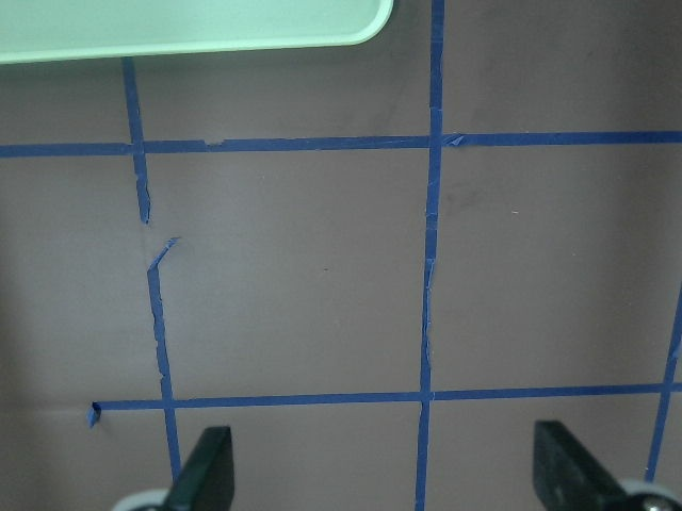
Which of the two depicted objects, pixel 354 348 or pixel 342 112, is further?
pixel 354 348

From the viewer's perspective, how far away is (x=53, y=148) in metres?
0.40

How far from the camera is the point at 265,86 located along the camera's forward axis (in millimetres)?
391

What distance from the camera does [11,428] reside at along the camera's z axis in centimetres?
46.8

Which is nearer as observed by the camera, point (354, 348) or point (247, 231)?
point (247, 231)

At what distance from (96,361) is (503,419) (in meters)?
0.39

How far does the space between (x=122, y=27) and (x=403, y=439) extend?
43.4cm

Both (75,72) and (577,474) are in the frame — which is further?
(75,72)

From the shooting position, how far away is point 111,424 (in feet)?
1.54

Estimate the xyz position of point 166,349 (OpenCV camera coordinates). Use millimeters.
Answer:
(-160, 84, 450)

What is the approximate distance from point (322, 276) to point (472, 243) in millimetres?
135

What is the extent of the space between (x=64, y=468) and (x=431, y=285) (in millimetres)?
397

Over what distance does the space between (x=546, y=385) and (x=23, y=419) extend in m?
0.50

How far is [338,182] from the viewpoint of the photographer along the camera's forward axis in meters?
0.41

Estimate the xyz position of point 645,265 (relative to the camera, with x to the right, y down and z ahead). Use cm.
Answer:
(27.1, 0.7, 44.2)

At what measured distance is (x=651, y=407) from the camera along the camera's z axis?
0.48m

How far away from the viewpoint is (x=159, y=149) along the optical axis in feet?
1.32

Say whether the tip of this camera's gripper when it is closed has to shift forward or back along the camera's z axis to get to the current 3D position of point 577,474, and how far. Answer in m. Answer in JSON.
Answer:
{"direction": "back", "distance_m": 0.042}

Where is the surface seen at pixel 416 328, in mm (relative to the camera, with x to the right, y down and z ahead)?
(67, 65, 453)

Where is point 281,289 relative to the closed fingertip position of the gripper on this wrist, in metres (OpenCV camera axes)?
(-0.066, -0.030, 0.278)

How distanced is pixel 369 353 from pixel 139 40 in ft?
1.06

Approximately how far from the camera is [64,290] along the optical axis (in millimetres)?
432

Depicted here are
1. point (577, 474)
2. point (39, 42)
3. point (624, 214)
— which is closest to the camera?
point (577, 474)

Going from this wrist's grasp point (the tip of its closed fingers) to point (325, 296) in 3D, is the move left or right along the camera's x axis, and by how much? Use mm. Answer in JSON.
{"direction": "left", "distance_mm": 27}

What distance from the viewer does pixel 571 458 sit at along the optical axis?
122 mm

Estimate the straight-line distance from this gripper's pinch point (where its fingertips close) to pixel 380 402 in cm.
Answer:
32.3

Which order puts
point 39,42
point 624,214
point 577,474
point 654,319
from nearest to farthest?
point 577,474 < point 39,42 < point 624,214 < point 654,319
